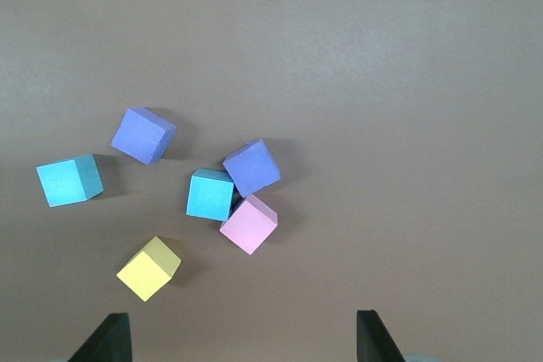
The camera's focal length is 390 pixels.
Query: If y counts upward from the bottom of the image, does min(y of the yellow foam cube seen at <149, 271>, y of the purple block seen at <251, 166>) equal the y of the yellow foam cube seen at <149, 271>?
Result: yes
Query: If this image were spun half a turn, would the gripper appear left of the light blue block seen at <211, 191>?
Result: yes
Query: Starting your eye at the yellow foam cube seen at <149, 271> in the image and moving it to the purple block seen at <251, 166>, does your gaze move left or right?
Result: right
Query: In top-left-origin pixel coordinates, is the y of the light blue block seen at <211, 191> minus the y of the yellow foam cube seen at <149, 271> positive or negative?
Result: negative
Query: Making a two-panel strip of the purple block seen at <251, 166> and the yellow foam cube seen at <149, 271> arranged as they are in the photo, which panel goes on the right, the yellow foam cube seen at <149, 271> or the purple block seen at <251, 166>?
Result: the purple block
